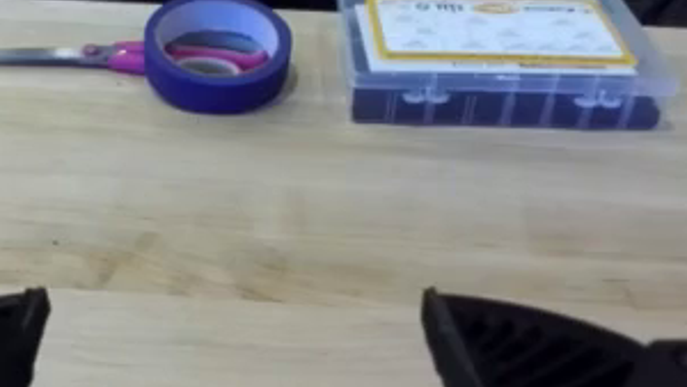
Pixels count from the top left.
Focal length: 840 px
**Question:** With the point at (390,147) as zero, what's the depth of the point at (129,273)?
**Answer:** -0.107 metres.

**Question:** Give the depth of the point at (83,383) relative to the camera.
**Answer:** 0.344 metres.

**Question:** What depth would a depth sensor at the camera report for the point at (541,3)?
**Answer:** 0.587 metres.

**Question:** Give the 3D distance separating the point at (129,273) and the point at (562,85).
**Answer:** 0.278 metres.

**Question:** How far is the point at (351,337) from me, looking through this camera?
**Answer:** 0.383 metres.

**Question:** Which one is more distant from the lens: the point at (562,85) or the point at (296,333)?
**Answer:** The point at (562,85).

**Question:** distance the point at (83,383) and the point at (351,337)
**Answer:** 0.121 metres.

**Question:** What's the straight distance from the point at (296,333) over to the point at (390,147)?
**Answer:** 0.162 metres.

